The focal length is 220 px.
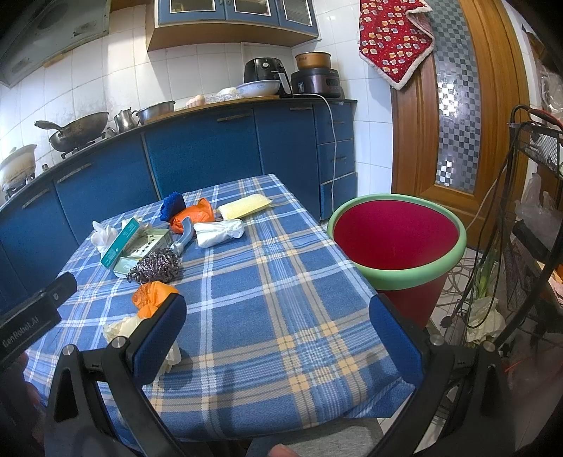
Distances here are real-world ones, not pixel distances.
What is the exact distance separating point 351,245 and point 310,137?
81.9 cm

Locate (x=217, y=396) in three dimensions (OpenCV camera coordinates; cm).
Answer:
(-4.6, 12.1, 12.2)

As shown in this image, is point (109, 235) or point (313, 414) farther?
point (109, 235)

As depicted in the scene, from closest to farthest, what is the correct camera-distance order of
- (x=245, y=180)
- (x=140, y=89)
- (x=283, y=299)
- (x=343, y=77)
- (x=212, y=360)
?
(x=212, y=360) → (x=283, y=299) → (x=245, y=180) → (x=140, y=89) → (x=343, y=77)

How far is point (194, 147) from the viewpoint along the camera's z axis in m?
0.723

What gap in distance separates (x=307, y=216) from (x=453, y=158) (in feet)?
3.565

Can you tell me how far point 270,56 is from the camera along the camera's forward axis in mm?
1202

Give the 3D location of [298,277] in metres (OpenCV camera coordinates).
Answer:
(0.021, 0.047, 0.224)

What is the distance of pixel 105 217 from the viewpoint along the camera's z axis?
23.00 inches

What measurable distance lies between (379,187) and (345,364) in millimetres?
1437

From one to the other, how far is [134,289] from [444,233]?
517 mm

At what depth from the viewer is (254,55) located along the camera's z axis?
44.72 inches

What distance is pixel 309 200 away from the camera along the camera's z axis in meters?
1.232

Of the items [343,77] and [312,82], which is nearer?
[312,82]

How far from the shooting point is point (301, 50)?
1227mm

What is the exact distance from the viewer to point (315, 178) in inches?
47.30

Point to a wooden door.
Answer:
[454,105]

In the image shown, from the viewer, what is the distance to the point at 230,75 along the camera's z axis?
1114 mm
